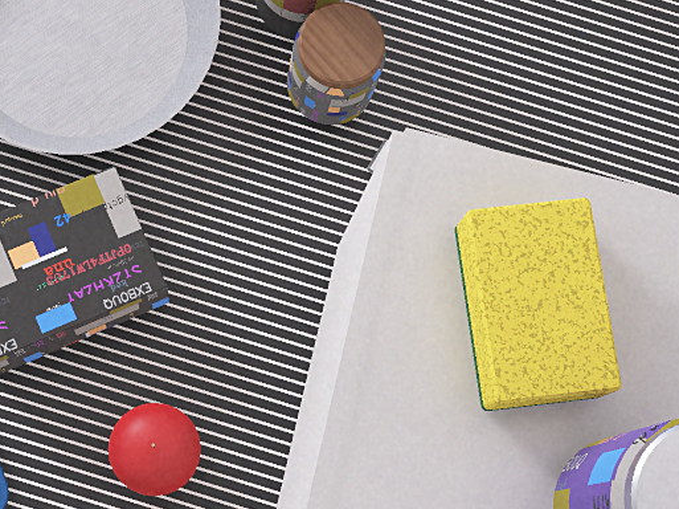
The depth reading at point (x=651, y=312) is 82 cm.
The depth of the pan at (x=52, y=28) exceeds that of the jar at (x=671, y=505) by 49 cm.
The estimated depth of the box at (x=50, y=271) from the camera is 104 cm.
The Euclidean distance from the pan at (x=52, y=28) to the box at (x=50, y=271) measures 23 cm.
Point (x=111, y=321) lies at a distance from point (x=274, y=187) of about 18 cm.
